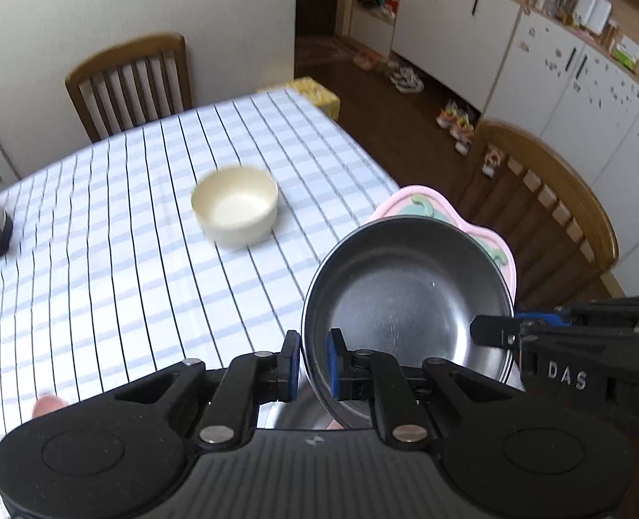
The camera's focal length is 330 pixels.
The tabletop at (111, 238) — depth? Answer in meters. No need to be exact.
0.41 meters
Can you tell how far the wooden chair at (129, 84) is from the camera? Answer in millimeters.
933 millimeters
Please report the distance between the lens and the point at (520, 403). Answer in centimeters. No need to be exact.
6 centimeters
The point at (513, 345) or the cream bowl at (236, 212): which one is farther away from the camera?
the cream bowl at (236, 212)
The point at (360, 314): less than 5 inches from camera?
no
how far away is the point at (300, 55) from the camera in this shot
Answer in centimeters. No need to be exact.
234 centimeters
